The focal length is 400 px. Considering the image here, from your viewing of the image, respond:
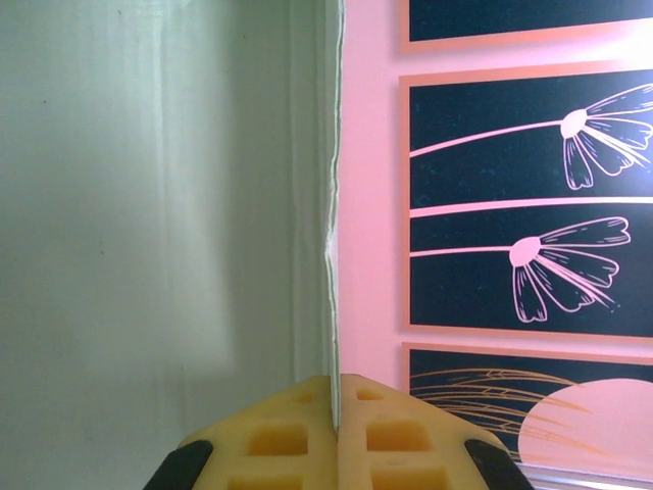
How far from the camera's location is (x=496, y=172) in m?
0.445

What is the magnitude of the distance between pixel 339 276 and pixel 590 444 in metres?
0.449

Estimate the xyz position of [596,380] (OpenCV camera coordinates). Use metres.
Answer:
(0.363, 0.176, 0.535)

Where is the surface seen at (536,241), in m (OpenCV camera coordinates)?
(0.246, -0.009, 0.470)

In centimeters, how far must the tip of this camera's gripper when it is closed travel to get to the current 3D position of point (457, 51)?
40.8

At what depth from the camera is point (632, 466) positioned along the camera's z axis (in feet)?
1.927

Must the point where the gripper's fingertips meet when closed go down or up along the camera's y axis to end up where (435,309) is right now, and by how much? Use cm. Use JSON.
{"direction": "down", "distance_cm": 4.6}

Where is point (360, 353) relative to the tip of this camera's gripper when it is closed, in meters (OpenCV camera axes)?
(0.049, 0.119, 0.501)

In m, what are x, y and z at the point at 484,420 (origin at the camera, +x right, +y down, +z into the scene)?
(0.239, 0.258, 0.604)

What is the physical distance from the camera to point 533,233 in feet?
1.530

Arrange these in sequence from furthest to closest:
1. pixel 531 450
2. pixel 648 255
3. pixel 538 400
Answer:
pixel 531 450 → pixel 538 400 → pixel 648 255

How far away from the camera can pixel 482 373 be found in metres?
0.567

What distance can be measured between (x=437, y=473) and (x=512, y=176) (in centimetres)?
44.2

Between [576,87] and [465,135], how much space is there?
11.1 cm

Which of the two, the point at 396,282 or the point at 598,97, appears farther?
the point at 396,282

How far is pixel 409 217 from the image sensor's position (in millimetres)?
489

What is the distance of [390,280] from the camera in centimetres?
53.1

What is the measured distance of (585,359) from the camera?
0.525 meters

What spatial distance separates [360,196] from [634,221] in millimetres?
302

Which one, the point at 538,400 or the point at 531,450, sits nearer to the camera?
the point at 538,400

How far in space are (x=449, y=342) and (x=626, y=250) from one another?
0.778 feet

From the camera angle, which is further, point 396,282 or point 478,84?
point 396,282

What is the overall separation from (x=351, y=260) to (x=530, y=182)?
22.9 cm

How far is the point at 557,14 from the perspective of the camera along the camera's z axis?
373mm

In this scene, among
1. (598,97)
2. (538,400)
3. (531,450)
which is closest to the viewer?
(598,97)

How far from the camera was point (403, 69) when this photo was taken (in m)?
0.419
